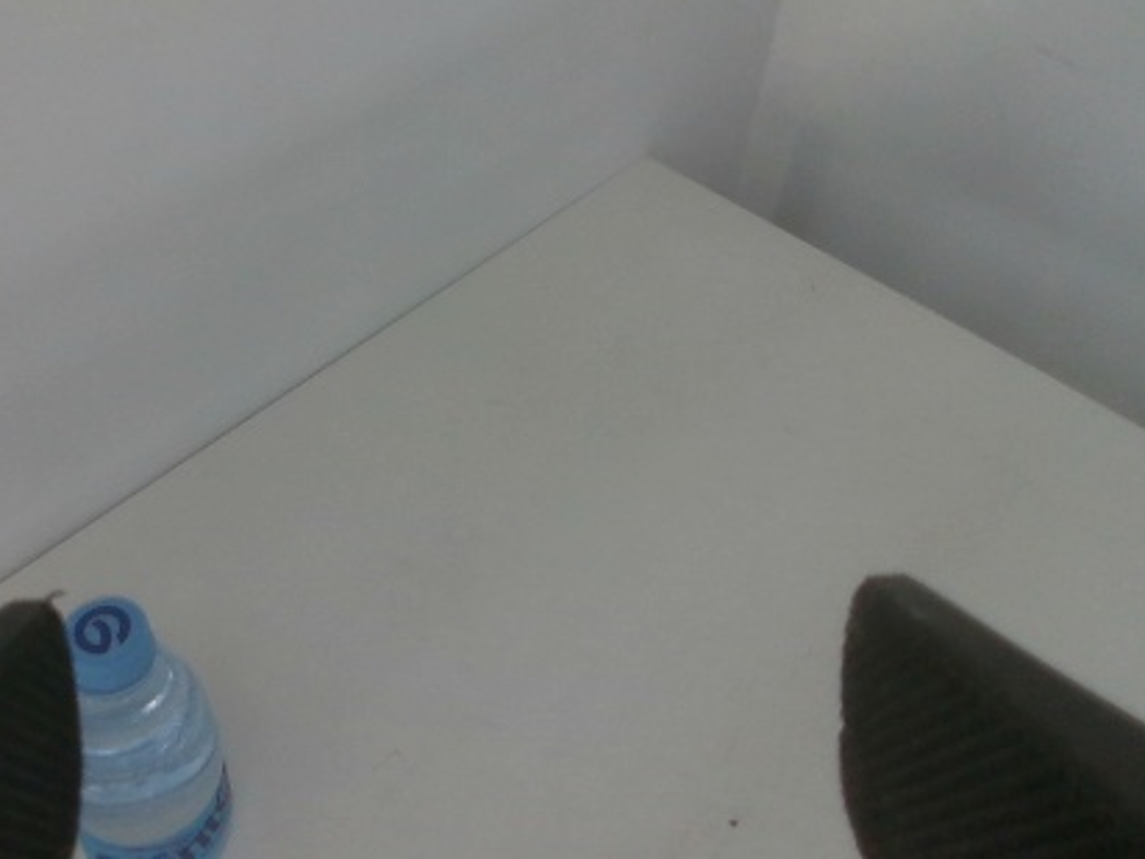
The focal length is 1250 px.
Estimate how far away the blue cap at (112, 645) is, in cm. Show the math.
Real size ~ 3.3 cm
Endpoints: (104, 599), (120, 689)
Size in pixels = sqrt((120 - 104)**2 + (689 - 599)**2) = 91 px
Distance from the camera = focal length * real size / size in pixels = 1250 * 3.3 / 91 = 45.3 cm
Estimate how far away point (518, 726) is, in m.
0.61
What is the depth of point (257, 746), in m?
0.60
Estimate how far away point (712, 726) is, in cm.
60.8
